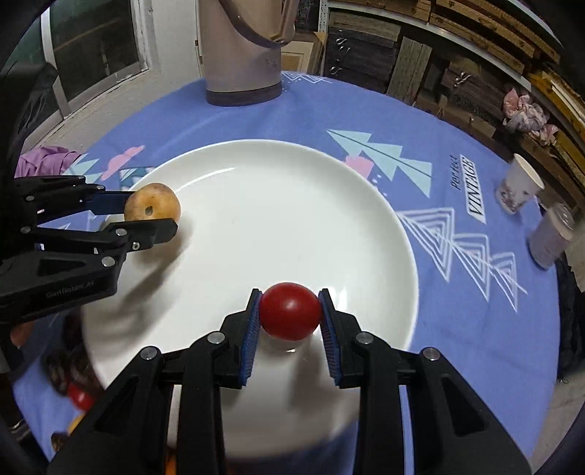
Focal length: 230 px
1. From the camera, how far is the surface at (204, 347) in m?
0.069
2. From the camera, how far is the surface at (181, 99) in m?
0.377
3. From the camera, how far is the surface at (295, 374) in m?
0.125
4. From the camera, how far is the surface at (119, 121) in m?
0.841
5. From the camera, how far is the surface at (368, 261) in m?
0.164
